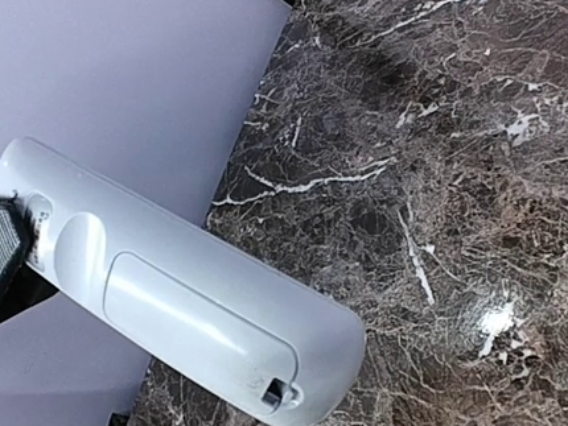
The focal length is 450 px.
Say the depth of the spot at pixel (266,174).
Close to 51.9 cm.
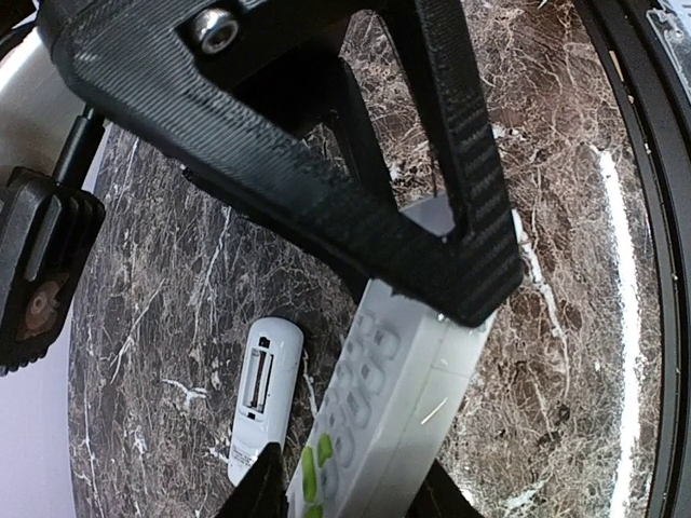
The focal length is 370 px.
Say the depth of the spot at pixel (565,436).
Close to 16.6 cm.
